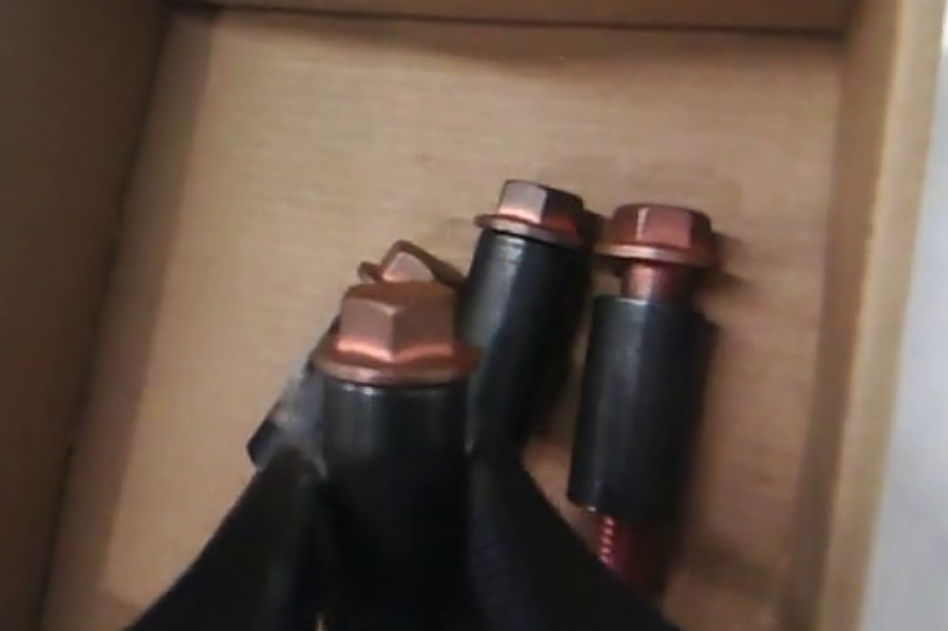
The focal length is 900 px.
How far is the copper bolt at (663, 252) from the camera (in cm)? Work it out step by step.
True size ≈ 1.9 cm
Edges: (598, 252), (715, 252)
Size in the image = 715 - 598 = 117 px
Distance from the camera = focal length * true size / size in the image = 900 * 1.9 / 117 = 14.6 cm
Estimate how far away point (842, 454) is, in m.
0.10
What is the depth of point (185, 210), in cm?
19.6
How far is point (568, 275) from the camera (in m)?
0.16
